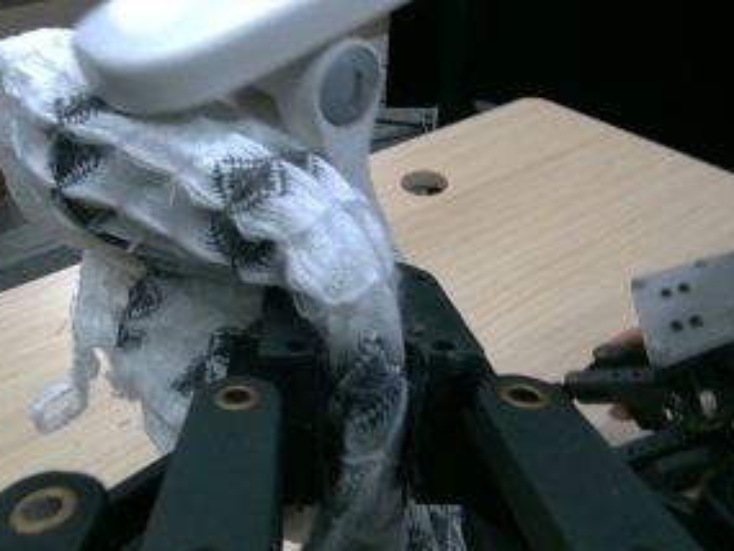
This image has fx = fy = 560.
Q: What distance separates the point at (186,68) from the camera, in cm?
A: 7.6 cm
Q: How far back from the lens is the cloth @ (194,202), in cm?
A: 7.8 cm
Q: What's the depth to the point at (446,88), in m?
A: 1.641 m
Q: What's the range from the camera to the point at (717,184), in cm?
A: 59.3 cm
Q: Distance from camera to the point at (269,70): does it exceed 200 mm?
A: No
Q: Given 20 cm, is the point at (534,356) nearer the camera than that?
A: No
